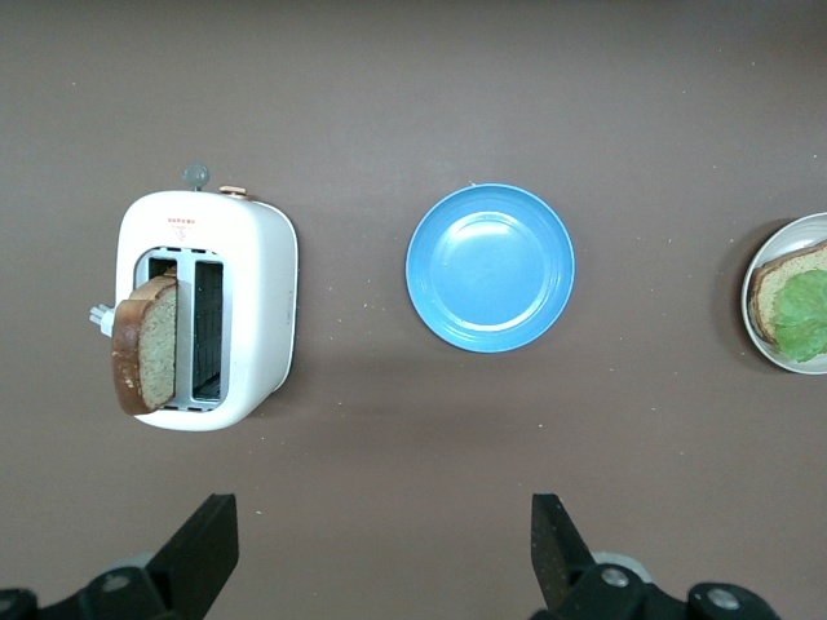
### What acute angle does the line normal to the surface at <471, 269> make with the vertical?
1°

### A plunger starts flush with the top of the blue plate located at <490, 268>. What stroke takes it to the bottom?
1.8 centimeters

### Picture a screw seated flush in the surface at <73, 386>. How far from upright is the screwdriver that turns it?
0°

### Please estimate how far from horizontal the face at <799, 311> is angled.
14°

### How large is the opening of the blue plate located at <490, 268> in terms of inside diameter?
18.5 centimeters

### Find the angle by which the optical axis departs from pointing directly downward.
7°

